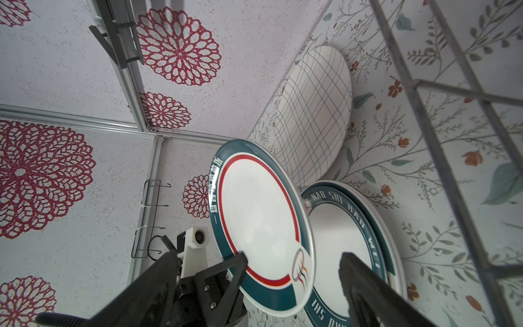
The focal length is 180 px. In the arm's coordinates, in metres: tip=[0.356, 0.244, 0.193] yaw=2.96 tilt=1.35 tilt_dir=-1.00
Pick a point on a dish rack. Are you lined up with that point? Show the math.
Dish rack: pixel (476, 248)
Going straight down, the gripper lands at: (476, 254)
Gap right in the picture ≈ 0.000 m
Gap up in the picture ≈ 0.004 m
Picture right, in the arm's axes = (cos(yaw), sin(yaw)) = (cos(2.96), sin(2.96)) = (-0.984, 0.181)
Picture up, in the arm's axes = (-sin(yaw), cos(yaw)) = (-0.181, -0.984)
Move = gap right × picture right + gap up × picture up = 0.000 × (-0.984, 0.181) + 0.004 × (-0.181, -0.984) = (-0.001, -0.004) m
Goal = tip + move = (0.356, 0.244) + (-0.001, -0.004) = (0.355, 0.240) m
Distance to move = √((-0.001)² + (-0.004)²) = 0.004 m
Lined up (within 0.02 m)? 0.004 < 0.02, so yes
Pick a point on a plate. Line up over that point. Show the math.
Plate: pixel (257, 210)
Going straight down, the gripper lands at: (476, 254)
Gap right in the picture ≈ -0.109 m
Gap up in the picture ≈ 0.035 m
Picture right, in the arm's axes = (cos(yaw), sin(yaw)) = (cos(2.96), sin(2.96)) = (-0.984, 0.181)
Picture up, in the arm's axes = (-sin(yaw), cos(yaw)) = (-0.181, -0.984)
Move = gap right × picture right + gap up × picture up = -0.109 × (-0.984, 0.181) + 0.035 × (-0.181, -0.984) = (0.101, -0.054) m
Goal = tip + move = (0.356, 0.244) + (0.101, -0.054) = (0.457, 0.190) m
Distance to move = √(0.101² + (-0.054)²) = 0.115 m
Lined up already (within 0.02 m)? 0.115 ≥ 0.02, so no
